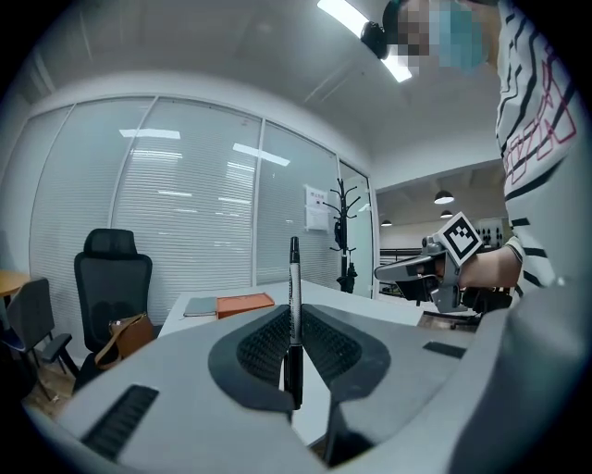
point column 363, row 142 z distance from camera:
93.3 in
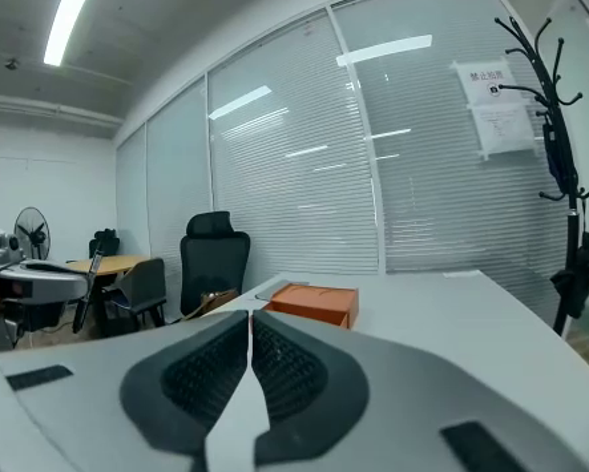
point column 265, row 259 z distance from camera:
50.1 in
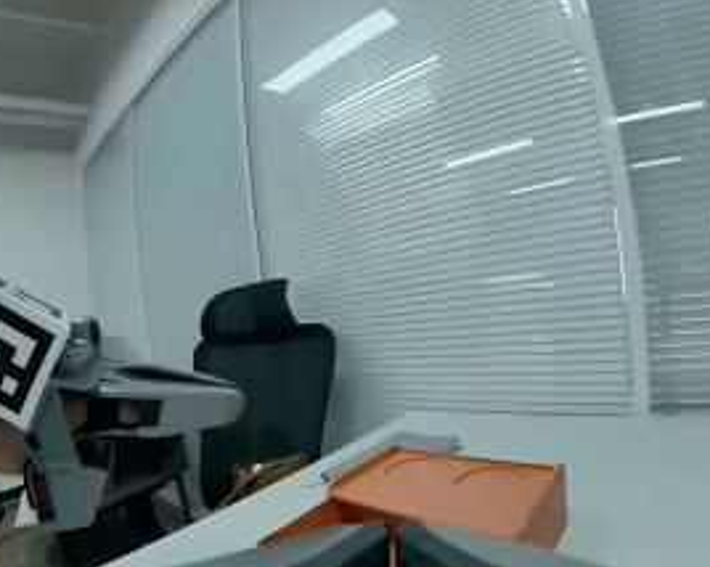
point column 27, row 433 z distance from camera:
7.3 in
